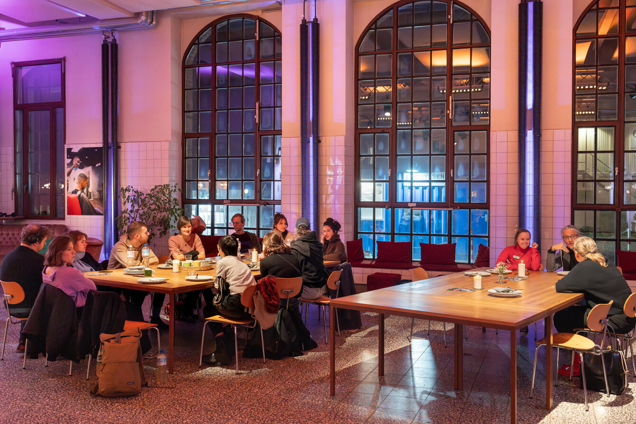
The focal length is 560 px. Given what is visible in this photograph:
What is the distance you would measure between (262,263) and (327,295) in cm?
158

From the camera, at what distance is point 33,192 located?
10.4m

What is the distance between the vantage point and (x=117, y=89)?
9.61 meters

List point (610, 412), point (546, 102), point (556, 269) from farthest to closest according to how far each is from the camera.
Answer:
point (546, 102) > point (556, 269) > point (610, 412)

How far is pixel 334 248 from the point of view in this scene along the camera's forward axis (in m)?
6.98

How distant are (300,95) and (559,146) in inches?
150

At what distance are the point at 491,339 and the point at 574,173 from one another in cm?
322

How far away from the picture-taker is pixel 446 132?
8414 millimetres

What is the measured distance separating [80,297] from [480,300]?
122 inches

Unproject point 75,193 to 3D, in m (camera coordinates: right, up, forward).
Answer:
(-4.31, 0.34, 9.91)

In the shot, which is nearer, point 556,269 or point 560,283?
point 560,283

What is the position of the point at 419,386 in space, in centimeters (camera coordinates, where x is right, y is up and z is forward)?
(79, -137, 435)

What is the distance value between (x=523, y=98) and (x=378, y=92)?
220cm

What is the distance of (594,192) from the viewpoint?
7770 millimetres

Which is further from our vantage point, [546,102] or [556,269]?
[546,102]

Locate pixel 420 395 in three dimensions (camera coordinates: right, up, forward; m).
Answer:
(0.77, -1.37, 4.15)

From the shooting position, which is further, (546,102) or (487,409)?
(546,102)

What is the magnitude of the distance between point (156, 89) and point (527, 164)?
607 centimetres

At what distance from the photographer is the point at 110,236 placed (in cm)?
968

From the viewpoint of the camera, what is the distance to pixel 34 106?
10273 millimetres

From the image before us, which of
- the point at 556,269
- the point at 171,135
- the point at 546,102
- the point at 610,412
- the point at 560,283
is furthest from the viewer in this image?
the point at 171,135

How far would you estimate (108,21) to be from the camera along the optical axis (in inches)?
367

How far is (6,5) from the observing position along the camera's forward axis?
8938 mm
